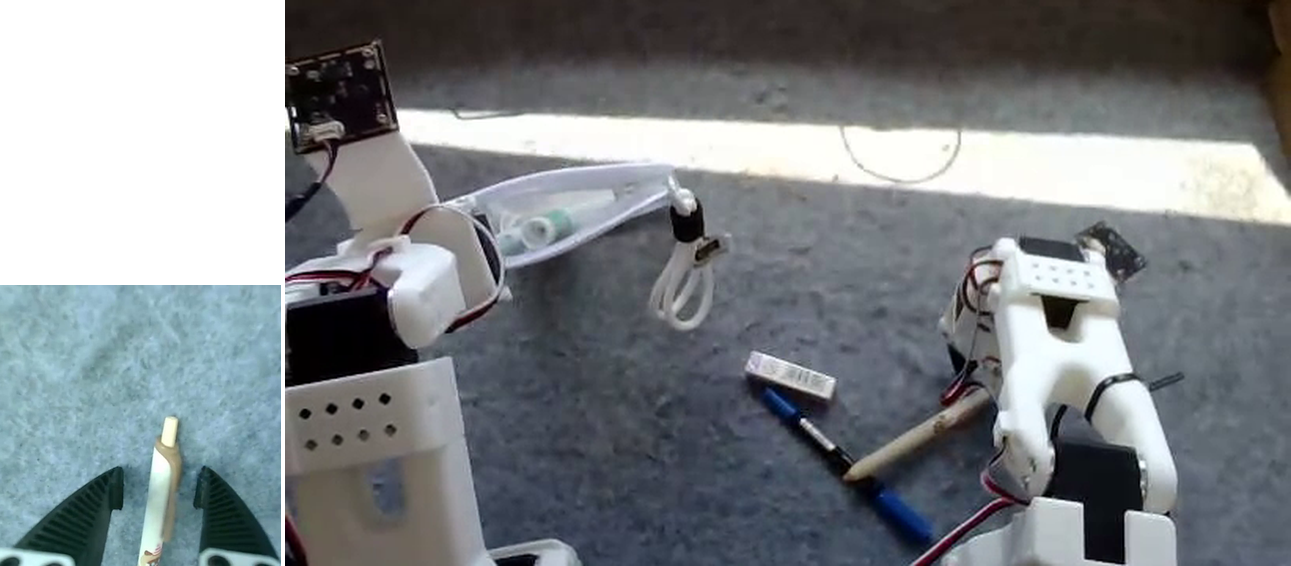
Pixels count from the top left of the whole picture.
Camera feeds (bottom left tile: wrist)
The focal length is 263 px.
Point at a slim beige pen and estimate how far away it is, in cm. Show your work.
Location: (162, 484)
Edge pixels: (148, 490), (176, 493)
Size in pixels = sqrt((176 - 148)^2 + (493 - 490)^2) = 28 px
True size: about 1.3 cm
Depth = focal length * true size / size in pixels = 263 * 1.3 / 28 = 12.2 cm
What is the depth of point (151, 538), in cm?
12.6
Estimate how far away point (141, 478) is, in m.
0.12
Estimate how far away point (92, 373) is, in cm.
10.0
